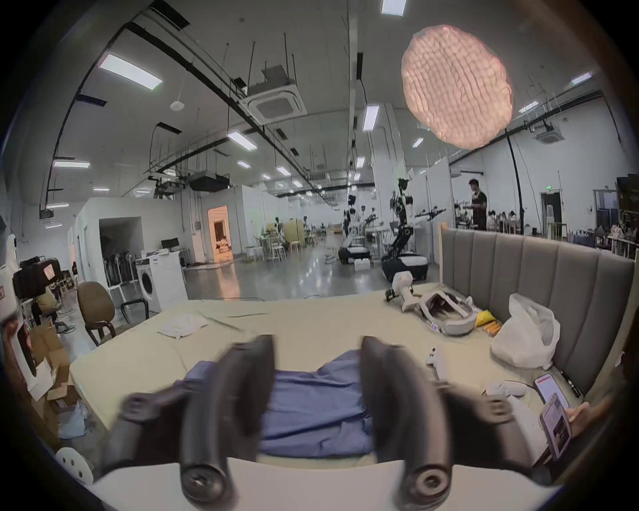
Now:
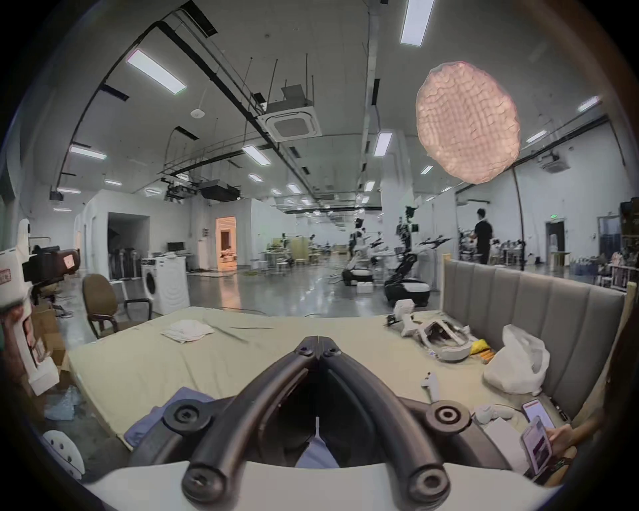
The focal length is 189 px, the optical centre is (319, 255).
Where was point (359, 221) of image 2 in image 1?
[352, 197]
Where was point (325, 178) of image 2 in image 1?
[315, 157]
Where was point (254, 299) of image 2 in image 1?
[253, 286]
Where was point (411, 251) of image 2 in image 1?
[407, 223]
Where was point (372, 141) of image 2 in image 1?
[360, 116]
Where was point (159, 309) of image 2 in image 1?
[157, 308]
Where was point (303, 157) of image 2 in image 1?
[290, 138]
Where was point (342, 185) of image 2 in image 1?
[333, 164]
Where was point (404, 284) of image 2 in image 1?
[402, 259]
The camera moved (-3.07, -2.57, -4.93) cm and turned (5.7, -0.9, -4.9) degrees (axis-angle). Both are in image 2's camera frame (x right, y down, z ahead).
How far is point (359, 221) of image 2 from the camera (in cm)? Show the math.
Match in image 1: (352, 197)
Lens distortion: small
Corrected for the turn = (352, 197) rotated by (-5.7, 0.9, 4.9) degrees = (358, 220)
Disparity in x = 358 - 359 = -1 px, too small to triangulate
Depth by eye ~ 427.5 cm
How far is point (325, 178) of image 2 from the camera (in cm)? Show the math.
Match in image 1: (315, 157)
Lens distortion: too large to triangulate
Depth by eye ~ 827.6 cm
